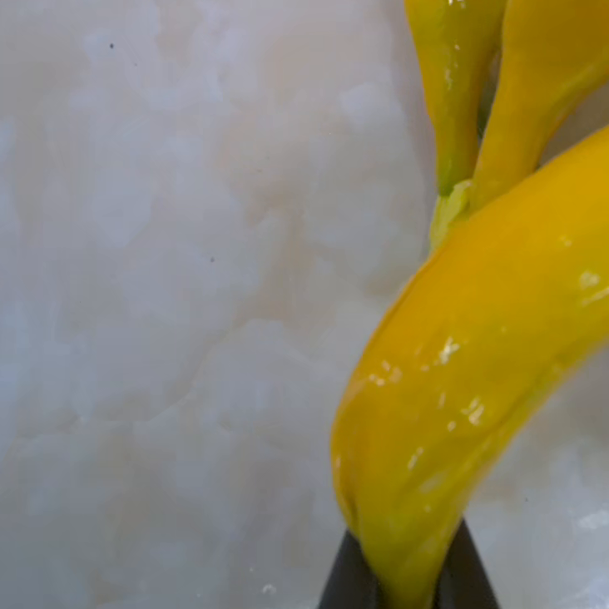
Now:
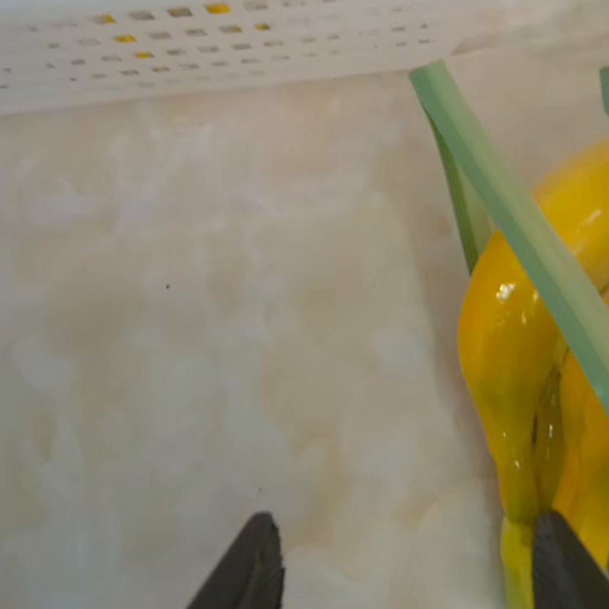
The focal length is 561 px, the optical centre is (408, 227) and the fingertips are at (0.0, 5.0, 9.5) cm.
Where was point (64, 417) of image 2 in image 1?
[1, 184]
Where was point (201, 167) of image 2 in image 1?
out of view
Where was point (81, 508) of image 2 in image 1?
[19, 276]
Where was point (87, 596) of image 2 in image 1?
[24, 364]
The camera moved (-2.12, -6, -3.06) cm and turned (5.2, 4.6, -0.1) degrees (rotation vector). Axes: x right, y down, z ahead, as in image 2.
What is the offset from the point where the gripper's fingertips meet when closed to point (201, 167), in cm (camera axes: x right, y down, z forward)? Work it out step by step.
Same point in image 1: out of view, so can't triangulate
Estimated depth ≈ 22.3 cm
Right of the camera ≈ -8.2 cm
Down from the camera ≈ -2.2 cm
Offset = (right, down, depth) - fingertips = (-8.2, -2.2, 22.3) - (0.0, 5.0, 9.5) = (-8.2, -7.2, 12.8) cm
Between the fingers? no
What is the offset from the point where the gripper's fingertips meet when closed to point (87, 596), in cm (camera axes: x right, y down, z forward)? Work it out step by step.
Same point in image 1: (24, 364)
Lens distortion: small, but non-square pixels can throw off triangulation
Estimated depth ≈ 18.1 cm
Right of the camera ≈ -10.4 cm
Down from the camera ≈ 11.2 cm
Offset = (right, down, depth) - fingertips = (-10.4, 11.2, 18.1) - (0.0, 5.0, 9.5) = (-10.4, 6.2, 8.6) cm
Between the fingers? no
